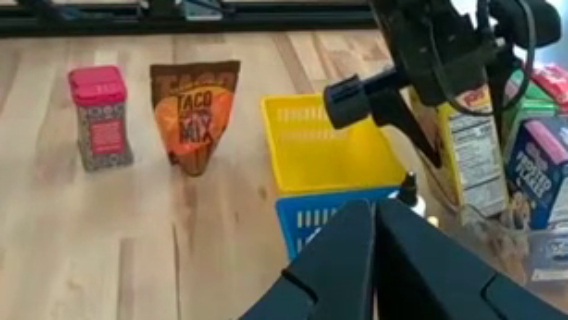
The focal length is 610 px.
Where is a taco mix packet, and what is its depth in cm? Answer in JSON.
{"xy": [193, 87], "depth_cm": 54.5}
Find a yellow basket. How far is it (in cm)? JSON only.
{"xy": [328, 160], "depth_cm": 62.3}
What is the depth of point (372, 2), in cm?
43.0
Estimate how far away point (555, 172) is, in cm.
42.3
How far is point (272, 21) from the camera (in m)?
0.882
